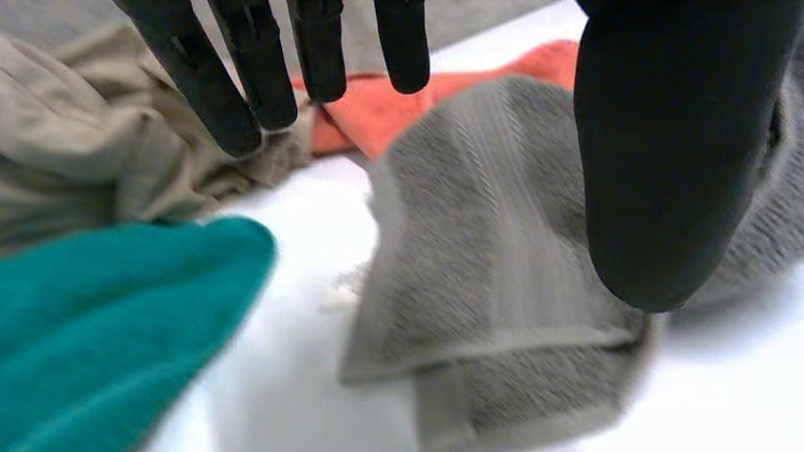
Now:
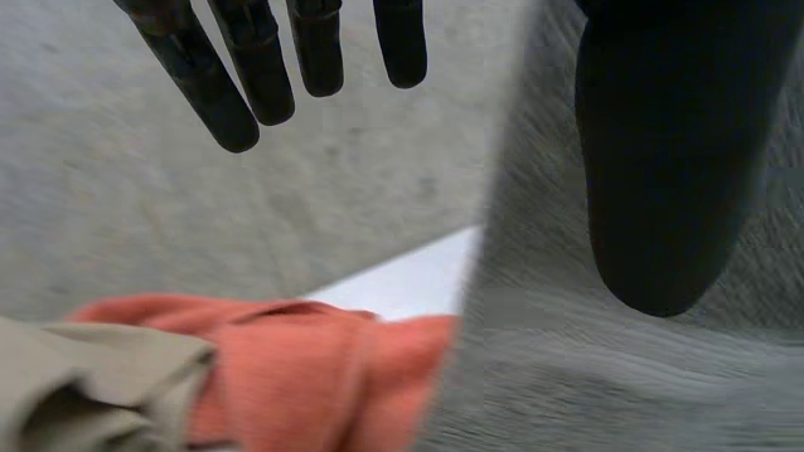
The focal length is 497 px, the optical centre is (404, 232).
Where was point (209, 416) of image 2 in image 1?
[326, 134]
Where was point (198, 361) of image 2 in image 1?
[308, 103]
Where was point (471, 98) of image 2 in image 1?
out of view
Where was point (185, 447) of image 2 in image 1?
[312, 154]
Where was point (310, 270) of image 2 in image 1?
[360, 63]
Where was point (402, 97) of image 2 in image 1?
out of view
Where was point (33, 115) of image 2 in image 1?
out of view
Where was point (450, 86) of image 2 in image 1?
out of view
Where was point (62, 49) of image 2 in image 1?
out of view
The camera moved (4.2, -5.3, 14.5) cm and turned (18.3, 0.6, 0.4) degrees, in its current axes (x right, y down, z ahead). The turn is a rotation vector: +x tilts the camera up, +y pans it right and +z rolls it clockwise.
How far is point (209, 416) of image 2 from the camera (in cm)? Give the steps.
Same point in image 1: (326, 134)
Lens distortion: small
Corrected for the turn = (326, 134) rotated by (-18.3, -0.6, -0.4) degrees = (321, 295)
Shift in y = 295 − 416 = -121 px
Pixels from centre = 295 − 232 = 63 px
Depth = (focal length × move down − pixels from centre × move ahead) ÷ shift = (497 × (-5.3) − 63 × 14.5) ÷ (-121) = (-2634.1 − 913.5) ÷ (-121) = -3547.6 ÷ (-121) = 29.3 cm
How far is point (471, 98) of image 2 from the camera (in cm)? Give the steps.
Same point in image 1: out of view, so can't triangulate
Estimated depth ≈ 67.7 cm
